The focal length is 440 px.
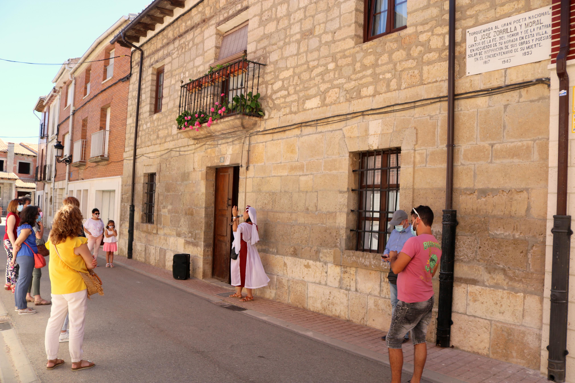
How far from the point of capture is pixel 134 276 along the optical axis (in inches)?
393

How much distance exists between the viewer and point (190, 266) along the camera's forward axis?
10227mm

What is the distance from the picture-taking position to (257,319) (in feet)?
21.0

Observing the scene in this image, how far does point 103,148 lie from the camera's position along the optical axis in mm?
15656

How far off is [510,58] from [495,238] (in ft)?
6.46

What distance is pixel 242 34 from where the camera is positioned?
944cm

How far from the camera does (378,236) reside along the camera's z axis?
20.4 ft

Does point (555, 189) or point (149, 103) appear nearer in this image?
point (555, 189)

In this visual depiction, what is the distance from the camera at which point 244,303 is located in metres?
7.44

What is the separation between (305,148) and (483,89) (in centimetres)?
301

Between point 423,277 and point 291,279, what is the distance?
3.79 m

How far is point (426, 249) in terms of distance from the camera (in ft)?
12.2

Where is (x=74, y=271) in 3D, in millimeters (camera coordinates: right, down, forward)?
(-2033, 763, 4160)

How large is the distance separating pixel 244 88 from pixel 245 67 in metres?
0.50

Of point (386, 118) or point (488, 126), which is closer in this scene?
point (488, 126)

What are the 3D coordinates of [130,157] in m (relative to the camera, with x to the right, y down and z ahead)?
(-4.92, -1.08, 13.69)

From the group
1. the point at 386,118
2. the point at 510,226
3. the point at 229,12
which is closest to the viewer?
the point at 510,226

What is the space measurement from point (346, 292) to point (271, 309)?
1.37m

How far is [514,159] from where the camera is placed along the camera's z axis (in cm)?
468

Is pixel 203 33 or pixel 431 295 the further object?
pixel 203 33

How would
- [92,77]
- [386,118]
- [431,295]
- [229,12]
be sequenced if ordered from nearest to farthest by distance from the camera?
[431,295] → [386,118] → [229,12] → [92,77]

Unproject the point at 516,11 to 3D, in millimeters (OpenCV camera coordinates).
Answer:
(2487, -1958, 4727)

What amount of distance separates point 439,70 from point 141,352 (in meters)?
4.77
